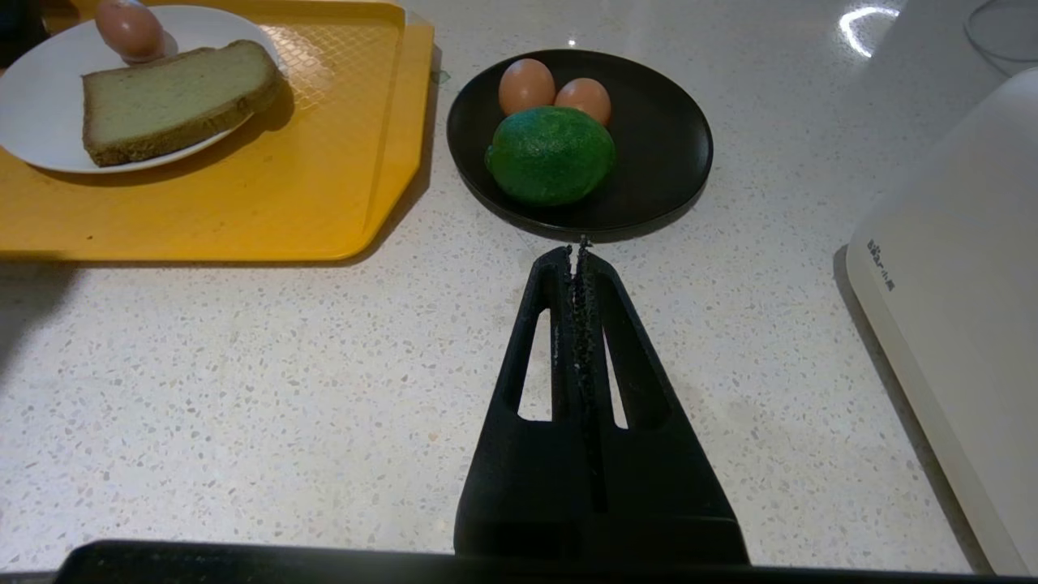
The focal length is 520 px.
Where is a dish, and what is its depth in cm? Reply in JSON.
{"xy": [665, 138], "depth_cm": 40.6}
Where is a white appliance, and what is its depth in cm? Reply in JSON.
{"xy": [966, 324], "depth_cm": 25.0}
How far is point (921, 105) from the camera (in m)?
0.455
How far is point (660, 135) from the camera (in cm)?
40.8
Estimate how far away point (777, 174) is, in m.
0.404
